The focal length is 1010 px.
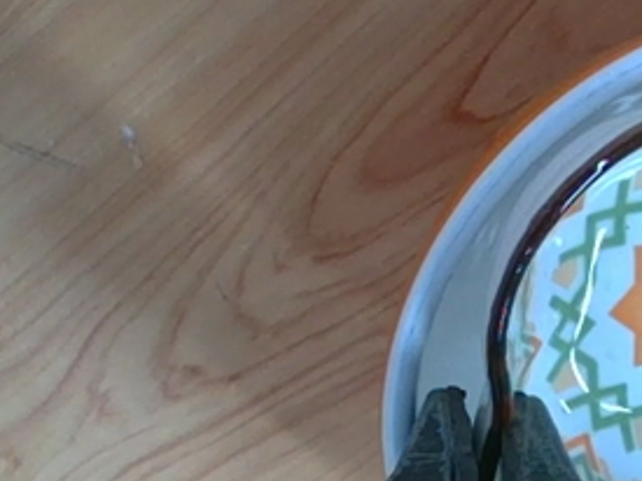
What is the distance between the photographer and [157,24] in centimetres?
17.3

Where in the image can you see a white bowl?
(458, 288)

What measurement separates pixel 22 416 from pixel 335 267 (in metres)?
0.065

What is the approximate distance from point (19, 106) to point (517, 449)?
10.5cm

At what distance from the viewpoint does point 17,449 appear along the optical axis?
20.1cm

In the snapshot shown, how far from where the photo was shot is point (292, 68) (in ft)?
0.582

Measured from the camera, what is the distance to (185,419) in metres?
0.202

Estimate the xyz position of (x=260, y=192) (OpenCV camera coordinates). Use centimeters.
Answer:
(-1.0, -0.8, 18.5)

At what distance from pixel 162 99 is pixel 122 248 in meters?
0.028

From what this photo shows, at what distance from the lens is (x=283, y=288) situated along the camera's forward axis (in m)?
0.193

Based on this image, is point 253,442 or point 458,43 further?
point 253,442

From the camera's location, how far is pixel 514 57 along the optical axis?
17.9 centimetres

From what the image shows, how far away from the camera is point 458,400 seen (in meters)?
0.133

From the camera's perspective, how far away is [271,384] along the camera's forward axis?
0.200m

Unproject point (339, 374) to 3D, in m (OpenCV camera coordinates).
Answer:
(0.004, 0.027, 0.201)

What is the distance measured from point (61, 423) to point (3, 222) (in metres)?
0.041

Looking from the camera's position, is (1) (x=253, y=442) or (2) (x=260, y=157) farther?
(1) (x=253, y=442)
